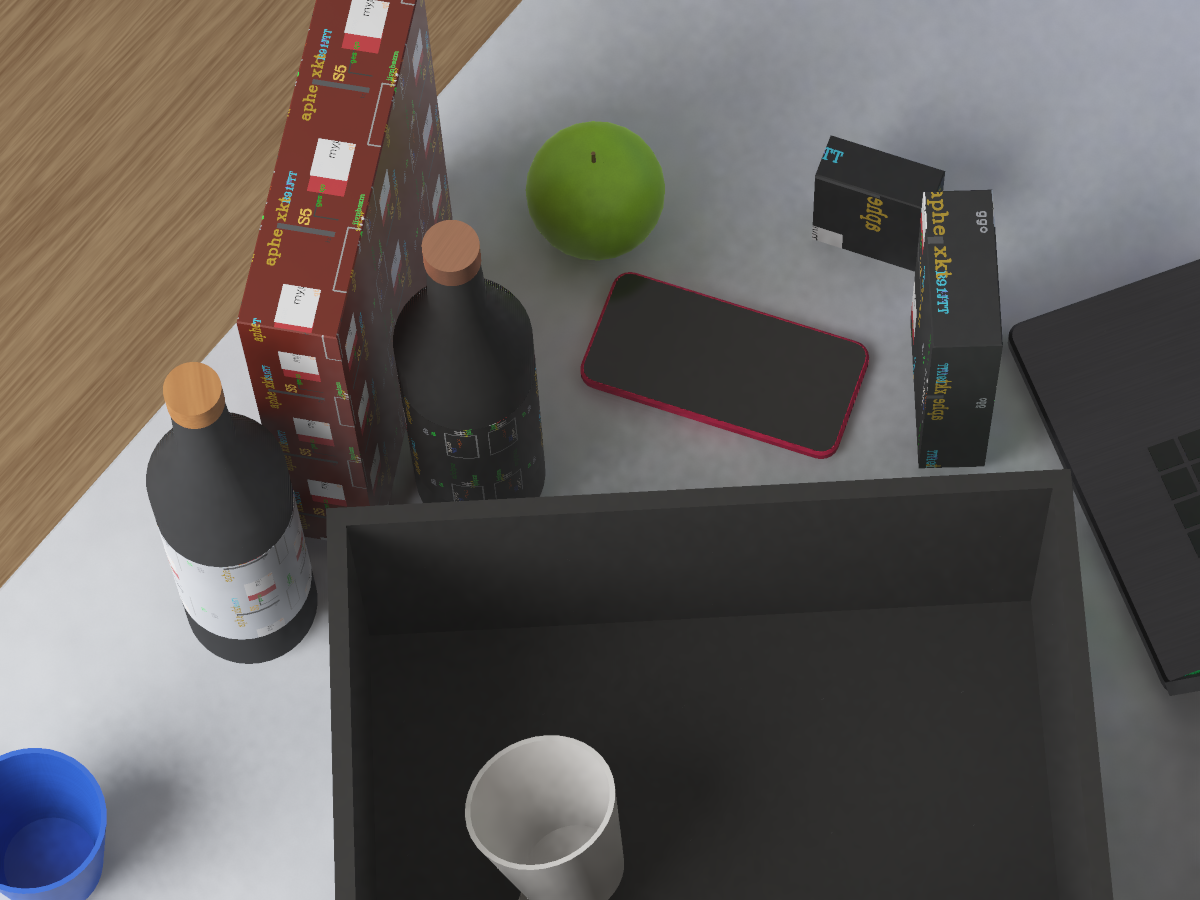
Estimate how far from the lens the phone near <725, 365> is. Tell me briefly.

The phone near <725, 365> lies at roughly 8.0 feet from the camera.

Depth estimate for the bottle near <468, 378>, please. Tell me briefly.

Along the camera's viewing axis, the bottle near <468, 378> is 7.4 feet out.

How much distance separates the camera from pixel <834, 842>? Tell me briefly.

Pixel <834, 842> is at a depth of 7.7 feet.

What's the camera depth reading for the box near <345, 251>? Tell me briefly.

From the lens, the box near <345, 251> is about 7.1 feet away.

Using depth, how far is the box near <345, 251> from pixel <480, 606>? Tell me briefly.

A straight line from the box near <345, 251> to pixel <480, 606> would be 0.9 feet long.

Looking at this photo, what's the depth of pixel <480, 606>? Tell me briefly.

Measured from the camera, pixel <480, 606> is 7.8 feet away.

